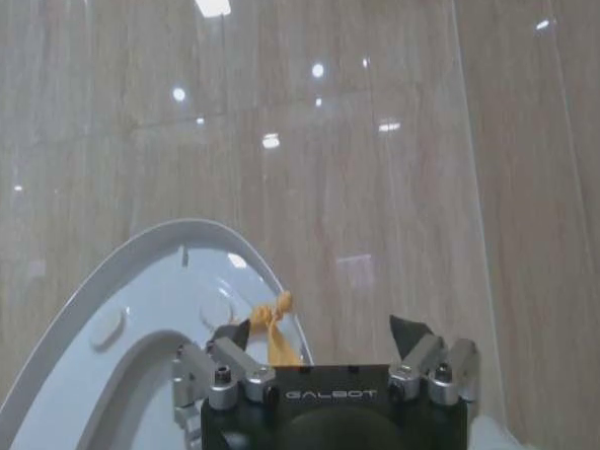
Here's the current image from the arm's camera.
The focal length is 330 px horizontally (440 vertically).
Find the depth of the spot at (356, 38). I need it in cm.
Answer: Around 77.9 cm
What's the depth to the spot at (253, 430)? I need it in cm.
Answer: Around 10.9 cm
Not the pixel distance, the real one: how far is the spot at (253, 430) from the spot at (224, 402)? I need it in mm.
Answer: Around 16 mm
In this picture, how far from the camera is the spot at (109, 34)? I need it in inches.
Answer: Around 34.2 in
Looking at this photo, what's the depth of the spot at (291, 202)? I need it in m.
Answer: Around 0.759 m
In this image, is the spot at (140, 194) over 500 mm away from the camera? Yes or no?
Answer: Yes
